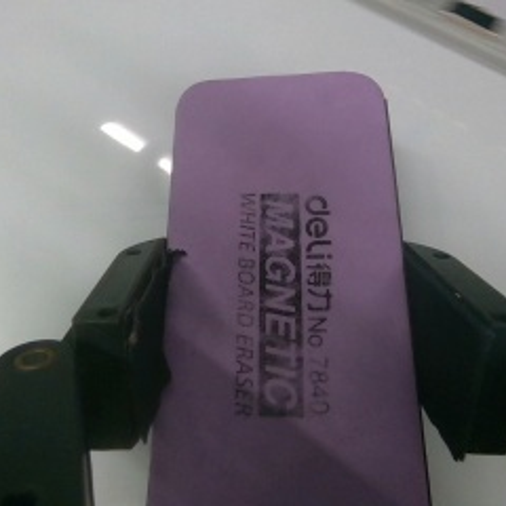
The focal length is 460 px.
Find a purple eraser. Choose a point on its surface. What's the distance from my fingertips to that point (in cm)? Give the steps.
Where the fingertips would meet: pixel (271, 279), depth: about 11.2 cm
Purple eraser: pixel (287, 429), depth: about 7.7 cm
Ahead = object depth - fingertip depth = 7.7 - 11.2 = -3.5 cm
Right of the fingertips: about 0.0 cm
Down from the fingertips: about 2.3 cm
Total distance = sqrt(ahead^2 + right^2 + down^2) = sqrt((-3.5)^2 + 0.0^2 + 2.3^2) = 4.2 cm
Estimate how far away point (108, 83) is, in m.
0.149
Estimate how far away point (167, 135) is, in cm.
14.3
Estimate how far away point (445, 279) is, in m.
0.076
